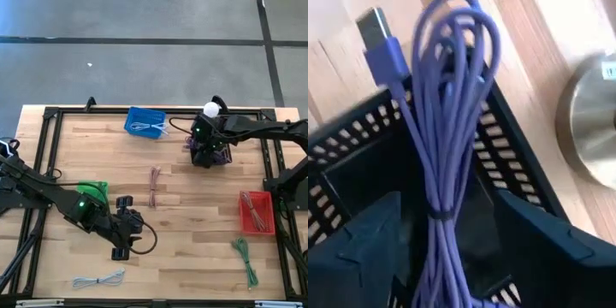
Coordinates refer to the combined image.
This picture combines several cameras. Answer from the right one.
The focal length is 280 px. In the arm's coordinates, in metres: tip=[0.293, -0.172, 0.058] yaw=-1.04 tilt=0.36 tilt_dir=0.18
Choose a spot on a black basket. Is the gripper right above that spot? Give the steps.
Black basket: pixel (309, 189)
Where the gripper would land: (448, 198)
Gap right in the picture ≈ -0.066 m
Gap up in the picture ≈ 0.000 m
Picture right, in the arm's axes = (cos(yaw), sin(yaw)) = (cos(-1.04), sin(-1.04)) = (0.506, -0.862)
Picture up, in the arm's axes = (-sin(yaw), cos(yaw)) = (0.862, 0.506)
Move = gap right × picture right + gap up × picture up = -0.066 × (0.506, -0.862) + 0.000 × (0.862, 0.506) = (-0.033, 0.057) m
Goal = tip + move = (0.293, -0.172) + (-0.033, 0.057) = (0.260, -0.115) m
Distance to move = √((-0.033)² + 0.057²) = 0.066 m
Lined up (within 0.02 m)? 0.066 ≥ 0.02, so no
